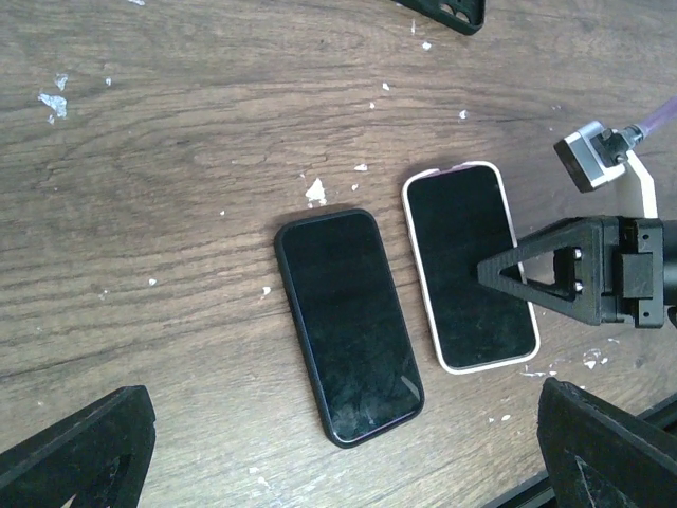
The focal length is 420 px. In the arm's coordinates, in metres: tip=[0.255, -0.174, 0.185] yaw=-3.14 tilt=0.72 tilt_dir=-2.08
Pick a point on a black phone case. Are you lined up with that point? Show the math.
Black phone case: at (304, 341)
Going straight down, the gripper lands at: (231, 362)
Gap right in the picture ≈ 0.043 m
Gap up in the picture ≈ 0.013 m
Picture right, in the arm's axes = (cos(yaw), sin(yaw)) = (cos(-3.14), sin(-3.14)) = (-1.000, -0.002)
Picture up, in the arm's axes = (-sin(yaw), cos(yaw)) = (0.002, -1.000)
Move = gap right × picture right + gap up × picture up = 0.043 × (-1.000, -0.002) + 0.013 × (0.002, -1.000) = (-0.043, -0.013) m
Target = tip + move = (0.255, -0.174) + (-0.043, -0.013) = (0.212, -0.187) m
Length of the move = √((-0.043)² + (-0.013)²) = 0.045 m
Lined up (within 0.02 m)? 0.045 ≥ 0.02, so no
